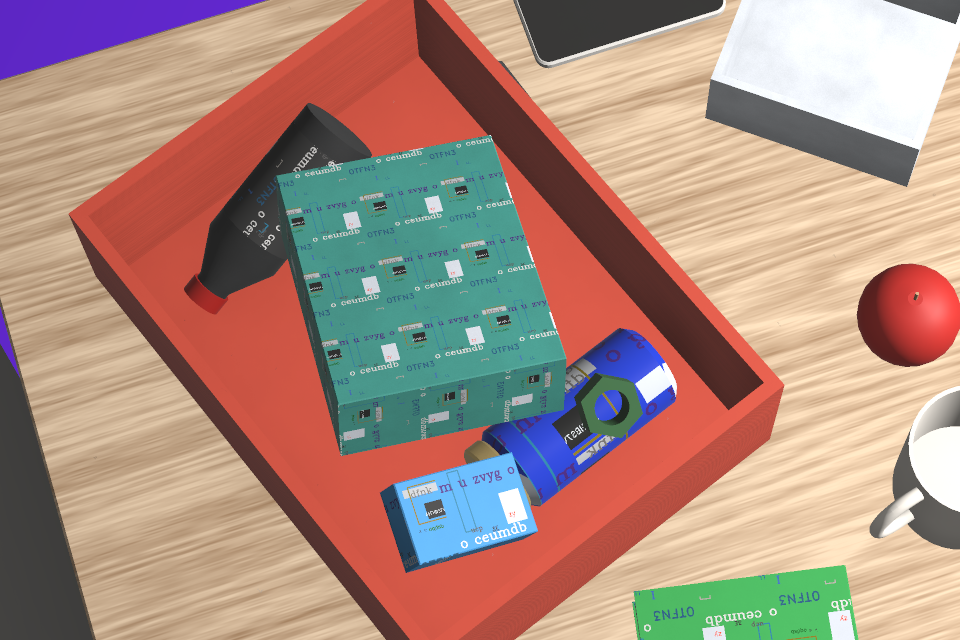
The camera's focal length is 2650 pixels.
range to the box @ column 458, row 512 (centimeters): 175
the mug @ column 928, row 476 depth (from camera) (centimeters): 185
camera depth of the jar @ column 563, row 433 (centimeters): 181
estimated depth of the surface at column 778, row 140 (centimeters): 194
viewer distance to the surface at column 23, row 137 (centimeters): 196
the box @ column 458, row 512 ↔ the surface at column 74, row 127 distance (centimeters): 45
